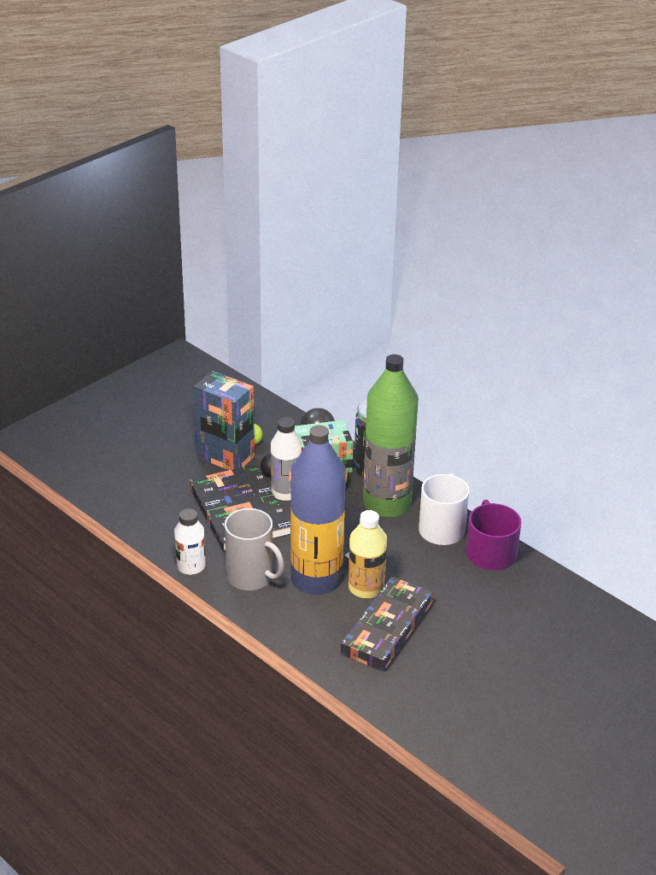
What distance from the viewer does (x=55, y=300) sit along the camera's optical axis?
2.737 metres

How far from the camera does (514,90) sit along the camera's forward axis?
19.083 feet

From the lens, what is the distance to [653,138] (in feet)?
19.215

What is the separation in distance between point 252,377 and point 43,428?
153.9cm

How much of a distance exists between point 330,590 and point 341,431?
35.9cm

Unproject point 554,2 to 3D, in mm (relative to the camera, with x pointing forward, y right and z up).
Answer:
(5631, 879, 1687)

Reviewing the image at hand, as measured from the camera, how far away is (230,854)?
223.2cm

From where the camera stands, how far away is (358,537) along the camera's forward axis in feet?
7.771

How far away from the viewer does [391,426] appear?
8.116 ft

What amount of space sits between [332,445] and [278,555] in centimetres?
33.3

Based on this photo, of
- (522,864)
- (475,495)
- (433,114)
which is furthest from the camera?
(433,114)

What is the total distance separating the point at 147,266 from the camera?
113.25 inches

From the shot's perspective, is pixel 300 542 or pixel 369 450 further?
pixel 369 450

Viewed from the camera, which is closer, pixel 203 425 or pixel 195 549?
pixel 195 549

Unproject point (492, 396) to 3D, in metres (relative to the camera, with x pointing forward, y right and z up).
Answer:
(4.419, 0.500, 0.126)

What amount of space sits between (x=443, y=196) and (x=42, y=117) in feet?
4.991

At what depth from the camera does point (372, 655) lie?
2.288 meters
